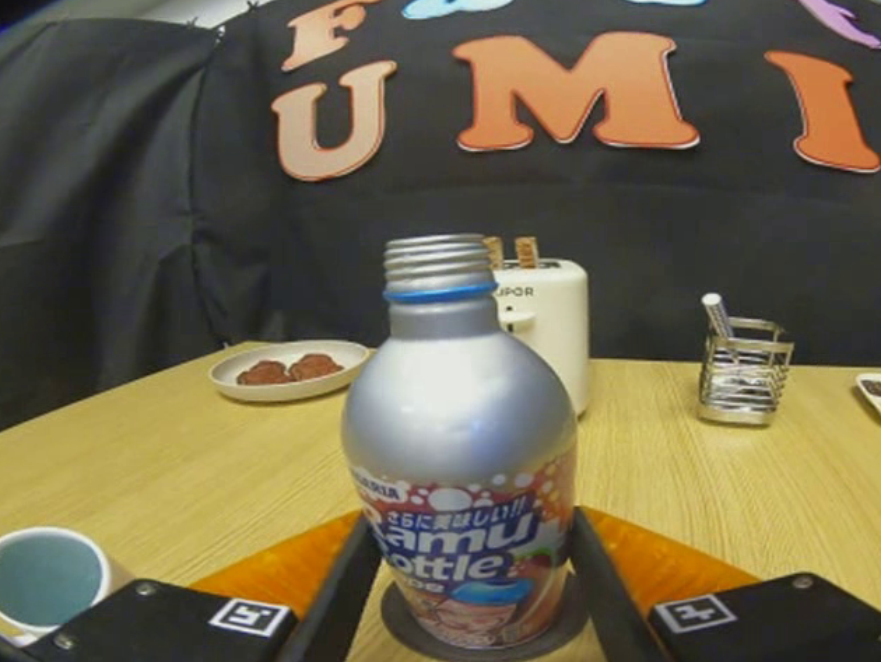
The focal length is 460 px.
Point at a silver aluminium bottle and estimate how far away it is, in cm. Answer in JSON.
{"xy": [457, 410], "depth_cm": 10.5}
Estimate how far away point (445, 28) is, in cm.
58.0
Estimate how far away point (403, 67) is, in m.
0.630
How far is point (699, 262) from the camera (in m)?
0.610
